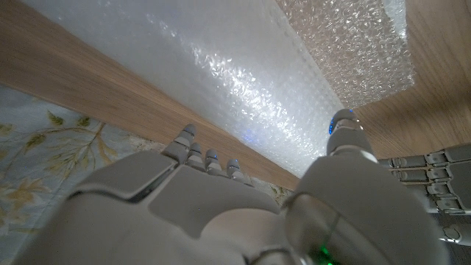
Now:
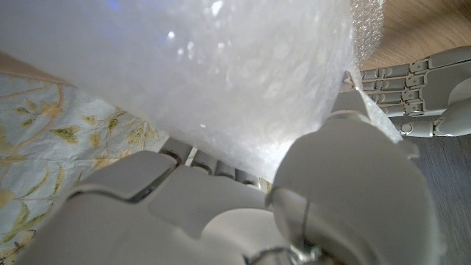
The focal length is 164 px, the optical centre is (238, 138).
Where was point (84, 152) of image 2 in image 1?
out of view
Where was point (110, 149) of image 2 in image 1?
[11, 174]
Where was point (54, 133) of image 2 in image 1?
out of view
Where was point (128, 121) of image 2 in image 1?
[60, 142]
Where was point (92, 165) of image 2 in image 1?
out of view
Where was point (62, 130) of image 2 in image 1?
out of view
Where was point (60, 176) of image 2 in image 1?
out of view
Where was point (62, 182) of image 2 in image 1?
out of view
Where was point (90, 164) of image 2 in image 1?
out of view
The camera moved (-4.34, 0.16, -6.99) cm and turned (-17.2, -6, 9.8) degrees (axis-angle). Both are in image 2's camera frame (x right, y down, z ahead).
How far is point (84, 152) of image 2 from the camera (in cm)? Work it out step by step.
Same point in image 1: out of view, so can't triangulate
Estimated depth ≈ 41.7 cm
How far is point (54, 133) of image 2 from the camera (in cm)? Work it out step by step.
Same point in image 1: out of view, so can't triangulate
Estimated depth ≈ 40.2 cm
